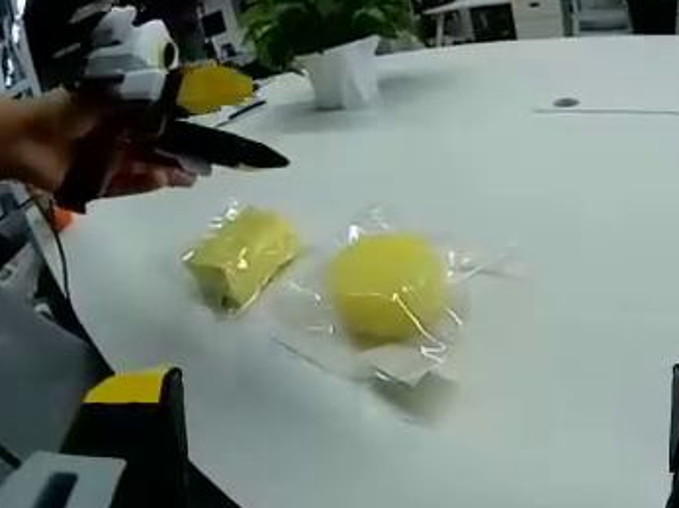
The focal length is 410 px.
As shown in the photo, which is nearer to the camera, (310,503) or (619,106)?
(310,503)

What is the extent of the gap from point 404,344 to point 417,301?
0.031 meters

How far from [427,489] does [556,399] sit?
8.3 cm

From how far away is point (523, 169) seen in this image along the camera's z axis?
391 millimetres

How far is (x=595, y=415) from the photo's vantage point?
17.2 cm

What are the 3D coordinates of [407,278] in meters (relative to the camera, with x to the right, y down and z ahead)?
(0.042, 0.016, 0.256)

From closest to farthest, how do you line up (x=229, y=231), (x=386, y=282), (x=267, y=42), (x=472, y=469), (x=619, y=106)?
(x=472, y=469) < (x=386, y=282) < (x=229, y=231) < (x=619, y=106) < (x=267, y=42)

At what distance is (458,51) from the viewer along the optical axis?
39.48 inches

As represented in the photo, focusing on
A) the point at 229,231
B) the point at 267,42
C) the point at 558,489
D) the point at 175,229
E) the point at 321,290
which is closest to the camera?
the point at 558,489

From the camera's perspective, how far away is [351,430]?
0.738 ft

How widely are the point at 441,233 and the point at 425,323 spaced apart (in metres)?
0.118

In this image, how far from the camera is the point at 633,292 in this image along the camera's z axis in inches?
8.59

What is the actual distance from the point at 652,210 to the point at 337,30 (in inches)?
25.34

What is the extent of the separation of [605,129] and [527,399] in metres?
0.372

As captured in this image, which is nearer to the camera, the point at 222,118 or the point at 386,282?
the point at 386,282

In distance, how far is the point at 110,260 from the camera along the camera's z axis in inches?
21.71

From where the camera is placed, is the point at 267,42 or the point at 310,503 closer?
the point at 310,503

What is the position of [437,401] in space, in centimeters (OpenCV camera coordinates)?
(5.2, 8.6, 22.1)

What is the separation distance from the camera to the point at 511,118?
511 mm

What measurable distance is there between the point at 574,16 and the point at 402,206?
3.111 meters

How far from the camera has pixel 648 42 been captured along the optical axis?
0.660 meters

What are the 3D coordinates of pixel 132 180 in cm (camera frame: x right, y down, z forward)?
(-17.3, -5.2, 30.6)

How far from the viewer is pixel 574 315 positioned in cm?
22.7
